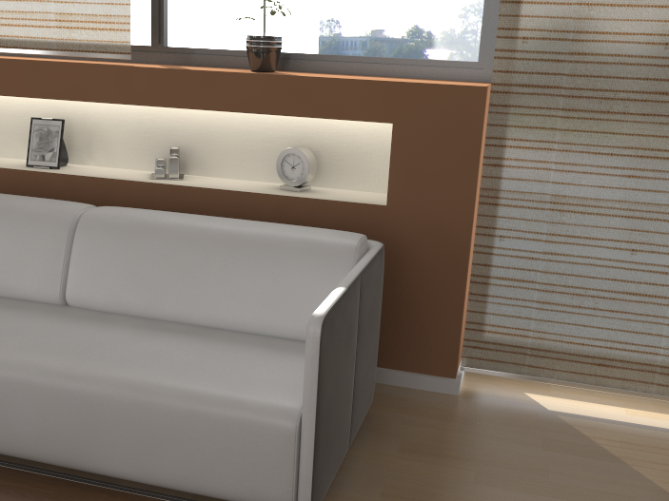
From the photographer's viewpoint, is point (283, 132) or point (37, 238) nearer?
point (37, 238)

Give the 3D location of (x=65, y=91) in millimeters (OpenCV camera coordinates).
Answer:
(-1130, -667, 3506)

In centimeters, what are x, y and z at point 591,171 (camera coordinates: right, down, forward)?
(94, -29, 316)

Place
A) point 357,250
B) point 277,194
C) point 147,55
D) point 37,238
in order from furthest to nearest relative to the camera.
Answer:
point 147,55 > point 277,194 > point 37,238 > point 357,250

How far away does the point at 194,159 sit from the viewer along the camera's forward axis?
370cm

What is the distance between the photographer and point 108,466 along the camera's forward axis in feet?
7.98

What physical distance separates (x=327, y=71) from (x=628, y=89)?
1.17 m

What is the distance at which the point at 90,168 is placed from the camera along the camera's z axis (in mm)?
3762

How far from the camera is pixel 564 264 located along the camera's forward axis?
3260mm

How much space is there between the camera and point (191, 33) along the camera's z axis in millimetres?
3682

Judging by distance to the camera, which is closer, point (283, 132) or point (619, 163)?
point (619, 163)

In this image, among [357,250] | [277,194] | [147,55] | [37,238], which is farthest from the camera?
[147,55]

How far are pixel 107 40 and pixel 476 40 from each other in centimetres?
151

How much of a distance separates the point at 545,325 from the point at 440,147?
32.0 inches

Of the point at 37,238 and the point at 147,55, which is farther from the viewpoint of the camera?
the point at 147,55

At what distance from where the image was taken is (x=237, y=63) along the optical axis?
3.62m

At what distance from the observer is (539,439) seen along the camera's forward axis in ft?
9.97

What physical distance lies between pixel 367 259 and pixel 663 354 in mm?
1281

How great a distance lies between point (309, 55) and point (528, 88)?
933mm

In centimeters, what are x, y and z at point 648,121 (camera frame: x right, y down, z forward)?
(111, -46, 308)

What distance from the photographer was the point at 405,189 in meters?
3.26

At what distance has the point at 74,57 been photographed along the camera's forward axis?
380 centimetres

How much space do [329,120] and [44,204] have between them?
1.20 metres
